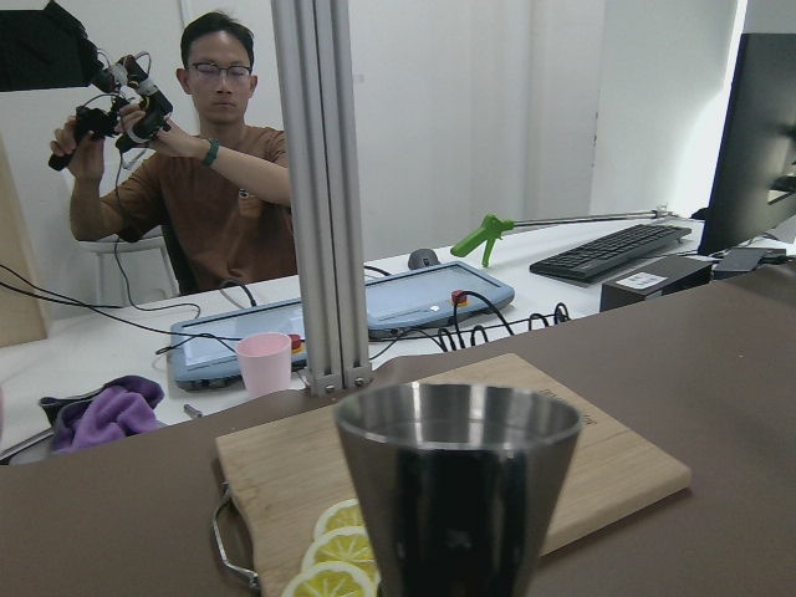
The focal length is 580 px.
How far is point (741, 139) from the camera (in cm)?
85.2
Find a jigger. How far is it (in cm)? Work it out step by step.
Position in the image: (457, 467)
Opposite edges: (356, 489), (559, 489)
Apparent size = 559 - 356 = 203 px
Actual size: about 5.2 cm
Depth = focal length * actual size / apparent size = 580 * 5.2 / 203 = 14.9 cm
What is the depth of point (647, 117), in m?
2.364
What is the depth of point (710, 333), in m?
0.714
